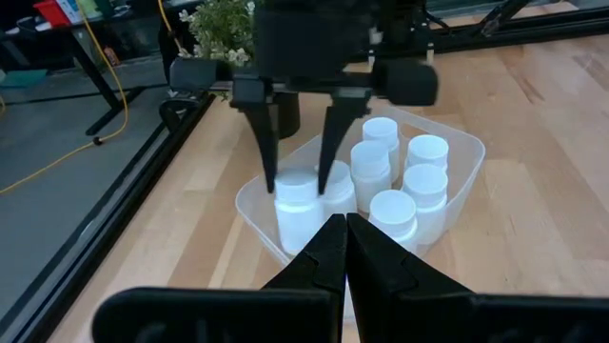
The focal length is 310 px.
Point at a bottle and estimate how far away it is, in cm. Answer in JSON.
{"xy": [299, 208], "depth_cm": 24.7}
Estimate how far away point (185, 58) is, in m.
0.22
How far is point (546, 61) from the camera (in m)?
0.49
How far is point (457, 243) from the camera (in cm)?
28.8
